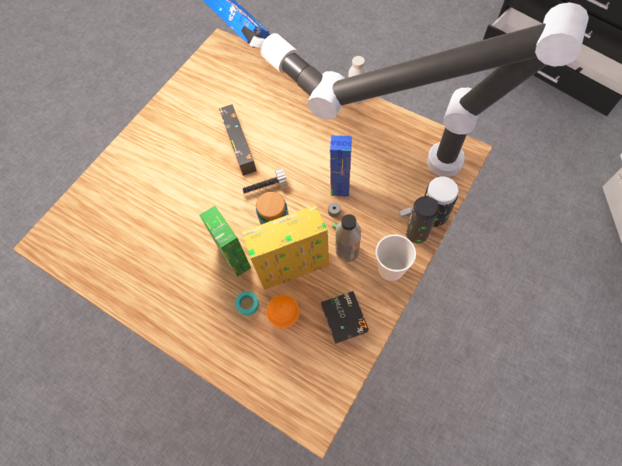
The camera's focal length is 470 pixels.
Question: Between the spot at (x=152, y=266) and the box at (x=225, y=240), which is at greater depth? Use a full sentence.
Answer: Of the pair the spot at (x=152, y=266) and the box at (x=225, y=240), the one farther out is the spot at (x=152, y=266).

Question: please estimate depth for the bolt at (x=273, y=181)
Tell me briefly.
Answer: The bolt at (x=273, y=181) is at a depth of 114.8 cm.

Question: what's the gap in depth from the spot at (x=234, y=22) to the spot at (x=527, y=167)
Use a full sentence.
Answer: Seen from the camera, the spot at (x=527, y=167) lies further off than the spot at (x=234, y=22) by about 97.7 cm.

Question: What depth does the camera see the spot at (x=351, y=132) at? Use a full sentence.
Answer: The camera sees the spot at (x=351, y=132) at a depth of 123.5 cm.

